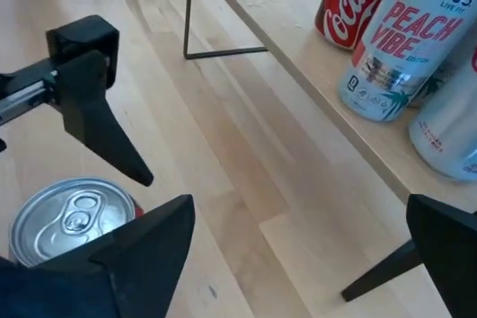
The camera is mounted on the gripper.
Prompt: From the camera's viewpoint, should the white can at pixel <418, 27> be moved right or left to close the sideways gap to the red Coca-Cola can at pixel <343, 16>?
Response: left

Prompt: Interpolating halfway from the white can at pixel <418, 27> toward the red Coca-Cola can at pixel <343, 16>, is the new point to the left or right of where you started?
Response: left

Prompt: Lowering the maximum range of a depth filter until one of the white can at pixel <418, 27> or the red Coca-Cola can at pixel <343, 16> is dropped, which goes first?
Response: the red Coca-Cola can

